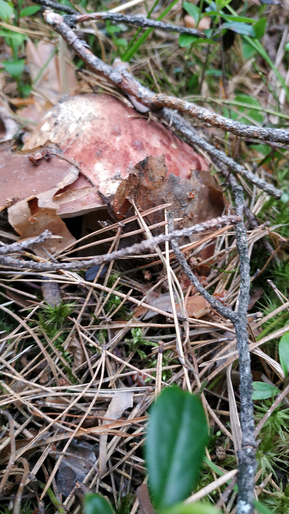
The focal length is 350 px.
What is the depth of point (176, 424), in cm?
7.2
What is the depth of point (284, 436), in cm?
10.6
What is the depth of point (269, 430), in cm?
10.5
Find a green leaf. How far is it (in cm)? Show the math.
Location: (175, 446)
Edge pixels: (166, 507), (181, 389)
Apparent size = sqrt((181 - 166)^2 + (507 - 389)^2) = 119 px
Real size ≈ 2.4 cm
Distance from the camera = focal length * real size / apparent size = 350 * 2.4 / 119 = 7.1 cm
